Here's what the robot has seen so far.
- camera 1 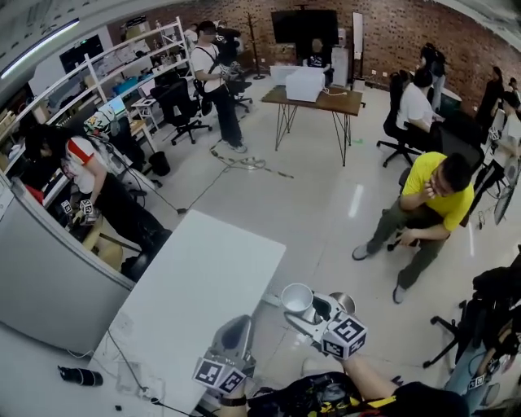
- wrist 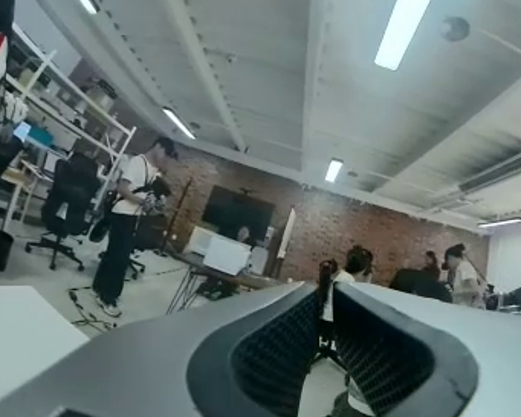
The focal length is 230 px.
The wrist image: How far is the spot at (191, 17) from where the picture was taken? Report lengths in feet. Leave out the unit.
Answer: 6.8
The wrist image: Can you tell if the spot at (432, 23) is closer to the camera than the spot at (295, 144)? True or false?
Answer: True.
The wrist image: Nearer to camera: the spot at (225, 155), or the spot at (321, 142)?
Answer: spot at (321, 142)
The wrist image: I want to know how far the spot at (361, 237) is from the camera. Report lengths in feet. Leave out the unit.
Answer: 15.3
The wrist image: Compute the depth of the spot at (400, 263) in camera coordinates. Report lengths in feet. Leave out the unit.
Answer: 14.5
